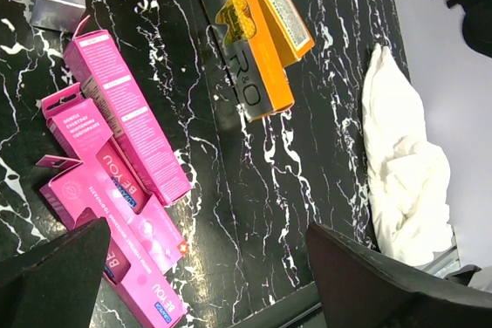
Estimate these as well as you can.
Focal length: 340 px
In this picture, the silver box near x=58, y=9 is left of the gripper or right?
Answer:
Left
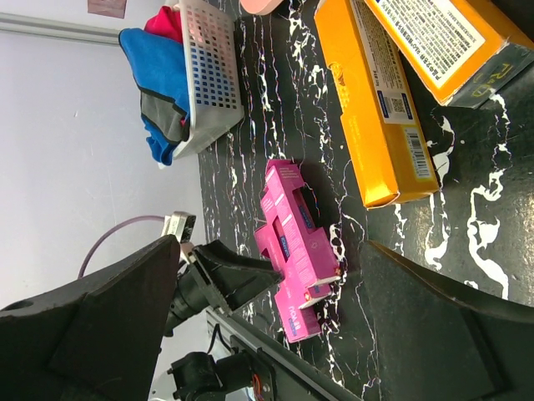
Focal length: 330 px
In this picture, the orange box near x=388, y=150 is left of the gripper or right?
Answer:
Right
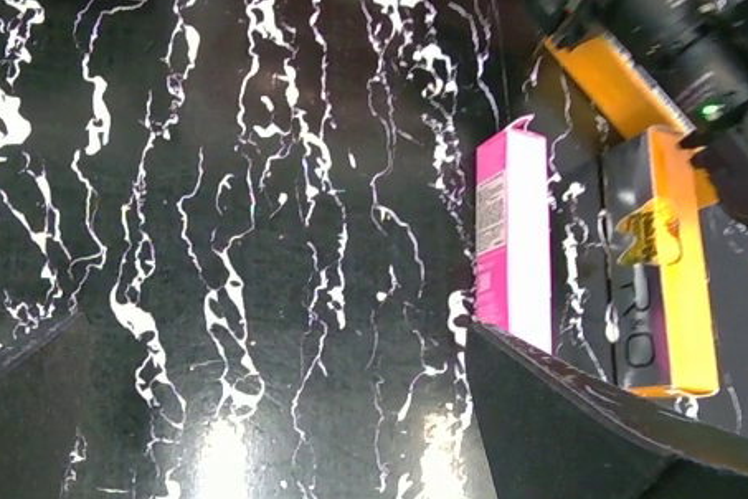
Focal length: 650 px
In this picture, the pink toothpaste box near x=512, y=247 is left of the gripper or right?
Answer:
Right
